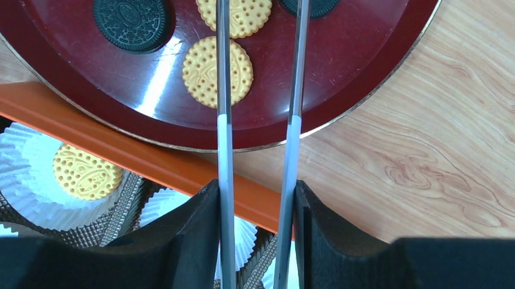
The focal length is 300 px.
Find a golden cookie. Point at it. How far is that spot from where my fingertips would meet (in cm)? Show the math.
Where the fingertips would meet: at (258, 186), depth ≈ 14.9 cm
Golden cookie: at (88, 176), depth ≈ 21.6 cm
Forward = object depth - fingertip depth = 21.6 - 14.9 = 6.7 cm
Right of the fingertips ≈ -12.7 cm
Down from the fingertips ≈ 0.2 cm
Straight-line distance = √(forward² + right² + down²) = √(6.7² + (-12.7)² + 0.2²) = 14.4 cm
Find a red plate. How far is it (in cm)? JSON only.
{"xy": [123, 86], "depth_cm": 21.3}
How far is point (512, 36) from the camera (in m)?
0.22
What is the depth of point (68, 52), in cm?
20.5
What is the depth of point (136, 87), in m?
0.21
